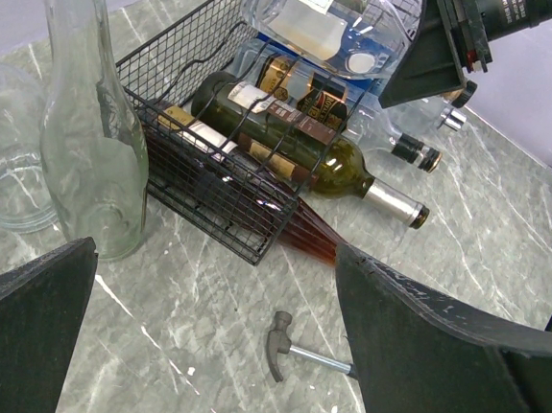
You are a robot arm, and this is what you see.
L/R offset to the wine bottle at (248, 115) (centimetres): 2 to the right
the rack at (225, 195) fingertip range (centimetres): 28
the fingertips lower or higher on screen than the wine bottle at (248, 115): lower
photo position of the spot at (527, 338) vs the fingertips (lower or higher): lower
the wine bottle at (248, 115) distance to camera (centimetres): 46
